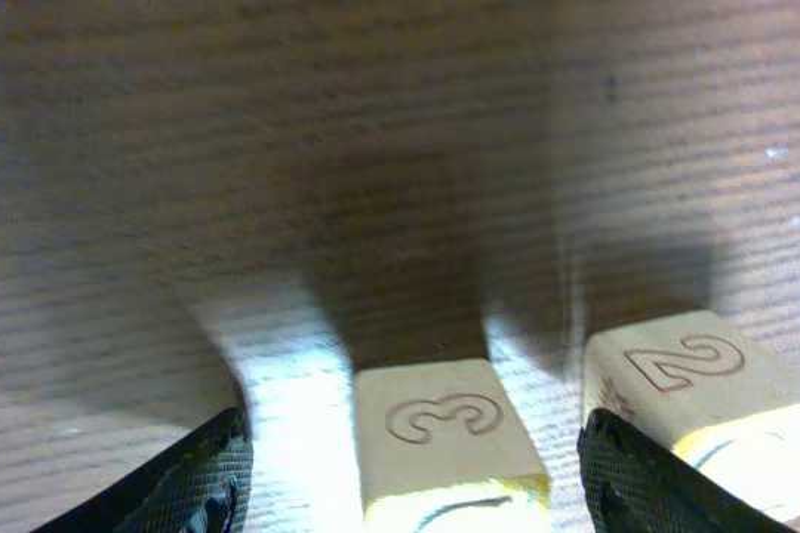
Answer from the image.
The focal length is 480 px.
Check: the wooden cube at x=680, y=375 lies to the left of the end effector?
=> no
